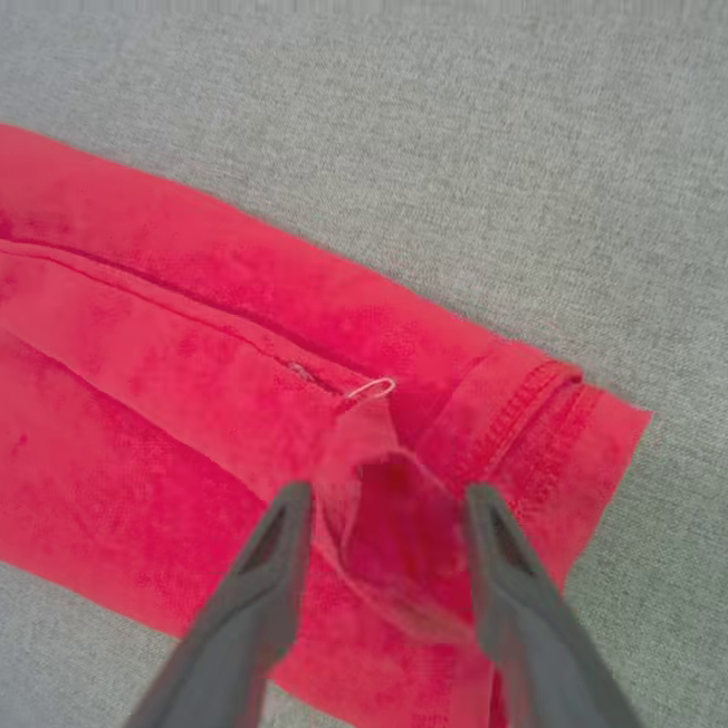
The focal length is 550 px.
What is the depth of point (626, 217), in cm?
15.9
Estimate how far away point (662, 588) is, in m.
0.14
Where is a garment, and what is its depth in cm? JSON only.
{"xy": [154, 361], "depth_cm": 17.2}
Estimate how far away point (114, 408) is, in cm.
18.9
